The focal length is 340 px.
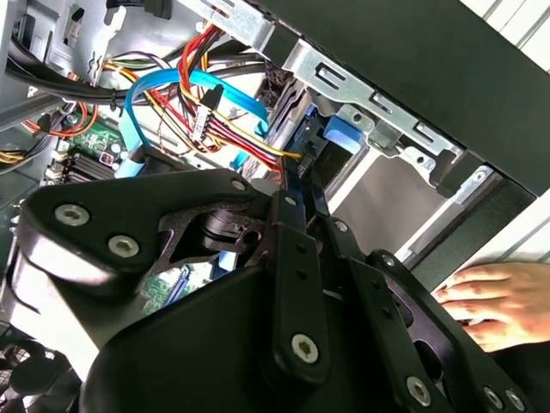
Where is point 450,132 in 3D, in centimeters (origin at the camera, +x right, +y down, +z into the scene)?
(6.9, -2.8, 13.2)

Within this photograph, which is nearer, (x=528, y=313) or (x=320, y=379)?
(x=320, y=379)

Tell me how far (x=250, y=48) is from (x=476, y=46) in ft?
0.451

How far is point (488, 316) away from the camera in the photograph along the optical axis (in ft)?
1.189

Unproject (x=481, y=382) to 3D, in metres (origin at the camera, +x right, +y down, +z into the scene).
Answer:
(0.050, 0.043, 0.082)

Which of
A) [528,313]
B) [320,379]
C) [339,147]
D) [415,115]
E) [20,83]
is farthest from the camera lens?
[528,313]

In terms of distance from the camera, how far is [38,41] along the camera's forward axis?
22.0 centimetres

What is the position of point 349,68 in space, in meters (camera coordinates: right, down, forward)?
(0.028, -0.050, 0.125)

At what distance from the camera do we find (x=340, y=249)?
114 millimetres

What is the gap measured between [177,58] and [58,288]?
0.253 m

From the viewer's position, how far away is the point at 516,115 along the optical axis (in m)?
0.128

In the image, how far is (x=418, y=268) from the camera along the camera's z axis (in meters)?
0.164

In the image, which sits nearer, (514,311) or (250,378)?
(250,378)

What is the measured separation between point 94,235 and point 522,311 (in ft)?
1.405

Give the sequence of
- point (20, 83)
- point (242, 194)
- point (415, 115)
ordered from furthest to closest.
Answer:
point (20, 83)
point (415, 115)
point (242, 194)

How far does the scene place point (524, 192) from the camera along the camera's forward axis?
14.3 cm

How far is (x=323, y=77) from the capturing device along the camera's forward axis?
12.7 centimetres

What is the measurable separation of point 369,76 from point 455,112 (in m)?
0.037

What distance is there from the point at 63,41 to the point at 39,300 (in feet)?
0.715

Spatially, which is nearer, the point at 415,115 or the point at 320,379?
the point at 320,379

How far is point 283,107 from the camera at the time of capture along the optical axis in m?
0.213

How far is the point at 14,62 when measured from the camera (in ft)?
0.603
